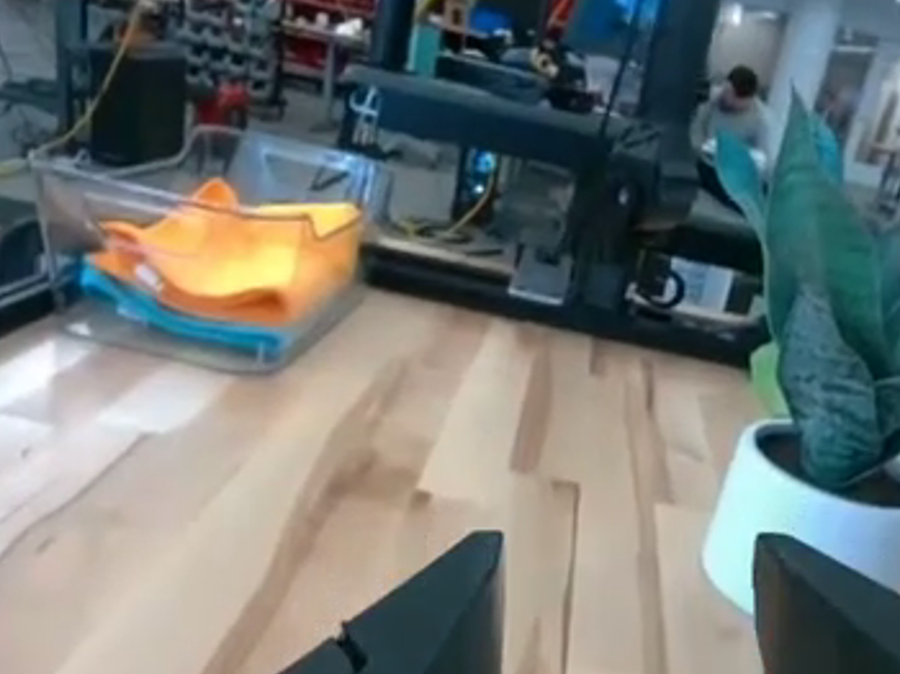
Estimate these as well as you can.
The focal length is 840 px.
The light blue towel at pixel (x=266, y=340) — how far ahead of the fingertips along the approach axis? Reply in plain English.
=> The approach-axis offset between the TCP and the light blue towel at pixel (x=266, y=340) is 12.2 in.
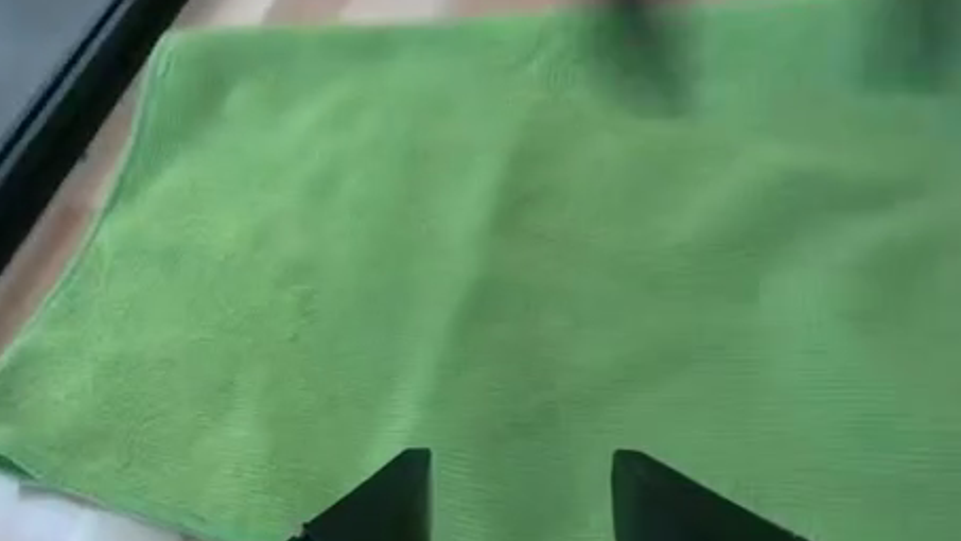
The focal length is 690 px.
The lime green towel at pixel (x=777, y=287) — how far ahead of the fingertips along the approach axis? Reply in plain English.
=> The approach-axis offset between the TCP and the lime green towel at pixel (x=777, y=287) is 2.9 in.
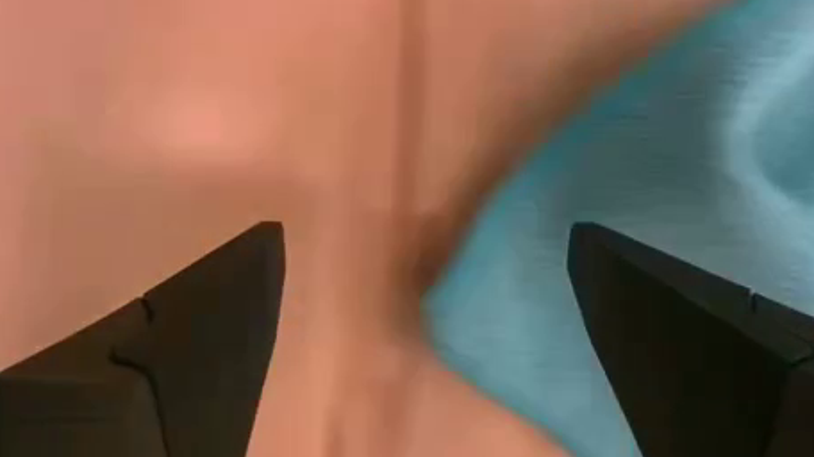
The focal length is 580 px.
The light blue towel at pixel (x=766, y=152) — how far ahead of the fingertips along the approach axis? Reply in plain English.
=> The approach-axis offset between the TCP and the light blue towel at pixel (x=766, y=152) is 1.6 in.
